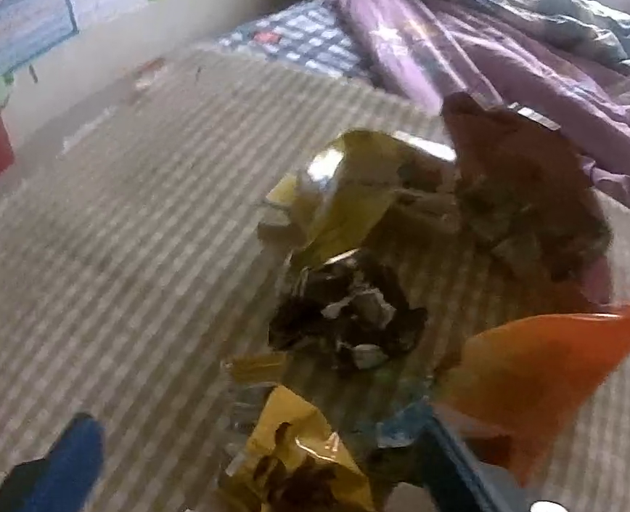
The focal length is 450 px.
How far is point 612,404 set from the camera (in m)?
0.186

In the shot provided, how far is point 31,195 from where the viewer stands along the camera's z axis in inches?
9.68

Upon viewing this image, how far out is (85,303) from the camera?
200 millimetres

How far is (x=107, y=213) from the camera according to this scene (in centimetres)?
23.9

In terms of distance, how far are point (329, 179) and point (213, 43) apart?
3.576 feet

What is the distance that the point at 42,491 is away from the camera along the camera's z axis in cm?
6.7

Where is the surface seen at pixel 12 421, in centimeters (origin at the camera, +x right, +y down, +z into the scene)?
(-13.6, 7.3, 15.7)

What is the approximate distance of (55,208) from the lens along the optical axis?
0.239m

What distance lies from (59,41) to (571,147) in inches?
71.86

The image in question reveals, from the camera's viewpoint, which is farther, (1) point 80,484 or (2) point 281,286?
(2) point 281,286

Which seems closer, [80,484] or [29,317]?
[80,484]

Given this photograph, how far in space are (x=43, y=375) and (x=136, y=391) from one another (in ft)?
0.160

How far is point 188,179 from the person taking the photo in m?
0.260

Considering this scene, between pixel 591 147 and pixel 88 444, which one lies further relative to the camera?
pixel 591 147

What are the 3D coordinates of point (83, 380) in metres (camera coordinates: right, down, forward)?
(-0.103, 0.055, 0.175)

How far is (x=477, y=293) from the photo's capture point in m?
0.220

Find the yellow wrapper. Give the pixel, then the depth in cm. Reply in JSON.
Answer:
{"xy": [295, 468], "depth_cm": 12.1}

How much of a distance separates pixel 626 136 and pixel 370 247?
0.929m
